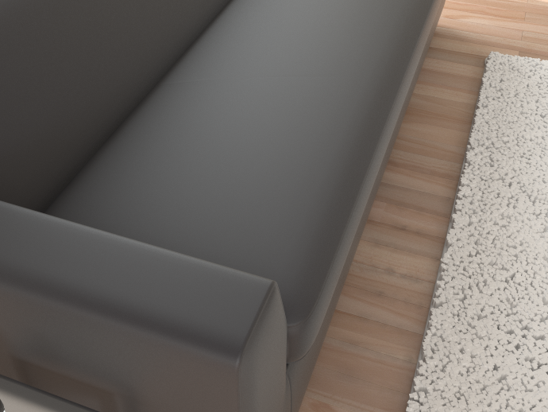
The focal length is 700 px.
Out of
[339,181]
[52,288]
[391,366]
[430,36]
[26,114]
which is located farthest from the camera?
[430,36]

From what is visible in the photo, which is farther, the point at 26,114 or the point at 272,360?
the point at 26,114

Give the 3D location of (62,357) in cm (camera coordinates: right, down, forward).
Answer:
(-33, 23, 112)

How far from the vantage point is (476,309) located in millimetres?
1785

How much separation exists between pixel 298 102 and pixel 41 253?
30.7 inches

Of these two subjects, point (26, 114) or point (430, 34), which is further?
point (430, 34)

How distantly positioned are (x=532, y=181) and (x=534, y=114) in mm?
363

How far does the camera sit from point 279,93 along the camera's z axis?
1.68m

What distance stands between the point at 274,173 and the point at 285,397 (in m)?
0.44

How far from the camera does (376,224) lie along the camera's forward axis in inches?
80.3

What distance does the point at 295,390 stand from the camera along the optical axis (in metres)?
1.39

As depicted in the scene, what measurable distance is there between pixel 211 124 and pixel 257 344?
28.1 inches

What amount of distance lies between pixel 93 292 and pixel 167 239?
12.8 inches

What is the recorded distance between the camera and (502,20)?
2.91m

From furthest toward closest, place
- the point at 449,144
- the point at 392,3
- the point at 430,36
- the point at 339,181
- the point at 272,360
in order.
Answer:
the point at 430,36 > the point at 449,144 > the point at 392,3 > the point at 339,181 > the point at 272,360

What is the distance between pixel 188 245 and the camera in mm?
1333

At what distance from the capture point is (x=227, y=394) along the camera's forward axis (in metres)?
1.01

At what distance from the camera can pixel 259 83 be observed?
1.72m

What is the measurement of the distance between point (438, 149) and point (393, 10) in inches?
20.3

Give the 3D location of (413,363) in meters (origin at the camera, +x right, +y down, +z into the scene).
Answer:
(0.33, 0.37, 1.71)

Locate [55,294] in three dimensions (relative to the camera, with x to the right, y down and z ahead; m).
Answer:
(-0.32, 0.13, 1.03)

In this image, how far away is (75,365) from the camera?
3.67 ft

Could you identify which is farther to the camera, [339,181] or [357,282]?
[357,282]
